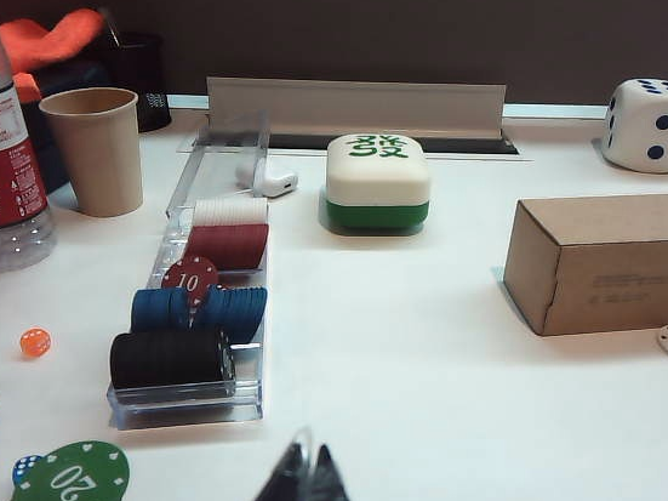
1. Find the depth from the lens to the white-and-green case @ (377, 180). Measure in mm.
434 millimeters.
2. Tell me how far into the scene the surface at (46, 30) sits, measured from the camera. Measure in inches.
27.3 inches.
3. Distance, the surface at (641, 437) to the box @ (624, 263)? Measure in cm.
10.2 centimeters.
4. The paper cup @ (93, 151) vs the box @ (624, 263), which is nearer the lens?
The box.
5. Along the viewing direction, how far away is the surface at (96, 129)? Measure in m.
0.446 meters.
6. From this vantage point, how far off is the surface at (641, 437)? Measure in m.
0.281 meters.
